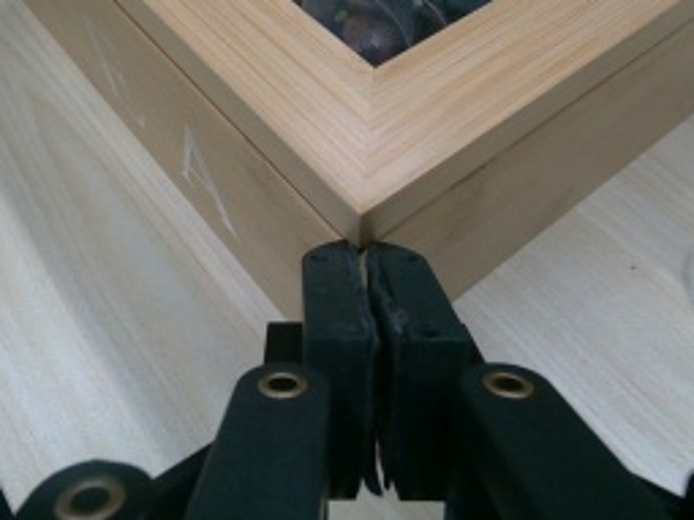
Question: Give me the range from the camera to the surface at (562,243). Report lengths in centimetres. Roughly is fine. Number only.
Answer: 20

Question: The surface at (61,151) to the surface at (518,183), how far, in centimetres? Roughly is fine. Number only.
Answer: 16

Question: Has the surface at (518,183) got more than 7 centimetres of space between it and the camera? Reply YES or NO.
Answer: YES

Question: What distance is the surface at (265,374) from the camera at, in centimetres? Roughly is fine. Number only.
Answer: 7

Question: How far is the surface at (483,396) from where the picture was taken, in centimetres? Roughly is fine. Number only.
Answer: 7

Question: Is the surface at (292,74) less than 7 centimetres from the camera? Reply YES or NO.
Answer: NO

